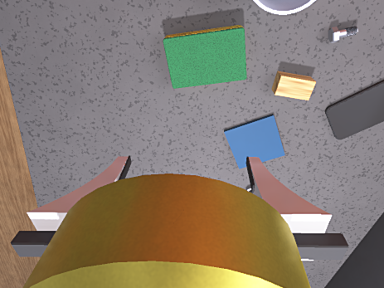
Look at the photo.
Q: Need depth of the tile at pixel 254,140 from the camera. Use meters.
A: It's about 0.445 m away.
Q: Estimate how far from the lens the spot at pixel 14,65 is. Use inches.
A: Roughly 15.7 in.
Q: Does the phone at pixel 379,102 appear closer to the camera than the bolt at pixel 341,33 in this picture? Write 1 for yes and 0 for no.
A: 0
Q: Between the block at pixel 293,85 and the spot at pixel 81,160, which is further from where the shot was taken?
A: The spot at pixel 81,160 is farther.
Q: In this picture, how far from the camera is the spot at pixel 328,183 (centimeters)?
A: Roughly 50.1 cm.
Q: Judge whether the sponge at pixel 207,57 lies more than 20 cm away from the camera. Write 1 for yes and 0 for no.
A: 1
